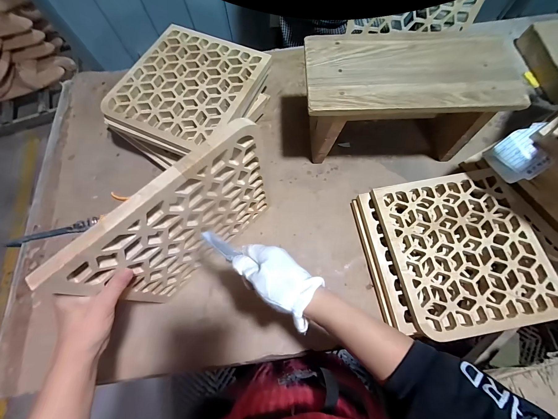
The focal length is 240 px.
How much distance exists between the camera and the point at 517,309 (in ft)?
1.55

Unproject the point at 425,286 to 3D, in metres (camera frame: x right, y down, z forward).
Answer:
(0.283, 0.150, 0.473)

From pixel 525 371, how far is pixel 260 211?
25.48 inches

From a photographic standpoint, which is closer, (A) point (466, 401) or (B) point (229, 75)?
(A) point (466, 401)

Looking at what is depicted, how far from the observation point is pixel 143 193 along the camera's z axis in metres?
0.27

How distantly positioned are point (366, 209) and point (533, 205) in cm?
37.6

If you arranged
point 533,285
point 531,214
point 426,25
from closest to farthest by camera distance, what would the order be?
1. point 533,285
2. point 531,214
3. point 426,25

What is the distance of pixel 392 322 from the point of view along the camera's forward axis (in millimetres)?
473

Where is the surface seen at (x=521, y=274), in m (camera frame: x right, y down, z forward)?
(0.494, 0.132, 0.496)

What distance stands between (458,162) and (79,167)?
3.215ft

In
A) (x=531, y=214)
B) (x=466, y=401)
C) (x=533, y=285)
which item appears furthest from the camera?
(x=531, y=214)

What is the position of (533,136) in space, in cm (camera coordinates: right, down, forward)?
(47.0, -13.4, 45.1)

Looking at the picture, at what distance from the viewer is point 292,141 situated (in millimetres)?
644

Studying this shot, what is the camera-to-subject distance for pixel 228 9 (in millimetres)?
1695

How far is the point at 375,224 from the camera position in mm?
526

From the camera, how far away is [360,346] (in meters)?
0.26

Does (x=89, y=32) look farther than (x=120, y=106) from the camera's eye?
Yes

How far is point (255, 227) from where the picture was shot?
56.1 centimetres

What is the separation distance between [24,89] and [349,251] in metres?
2.72

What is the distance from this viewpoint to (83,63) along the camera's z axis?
200.3cm

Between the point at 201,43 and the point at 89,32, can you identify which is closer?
the point at 201,43

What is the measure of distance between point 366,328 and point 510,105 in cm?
47.3

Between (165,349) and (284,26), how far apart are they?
3.909 ft
